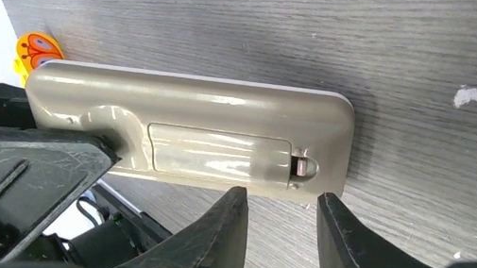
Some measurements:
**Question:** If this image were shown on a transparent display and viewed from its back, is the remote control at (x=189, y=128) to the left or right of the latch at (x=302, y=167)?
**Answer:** right

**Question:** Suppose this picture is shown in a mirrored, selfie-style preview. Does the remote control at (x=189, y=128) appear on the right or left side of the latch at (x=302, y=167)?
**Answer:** right

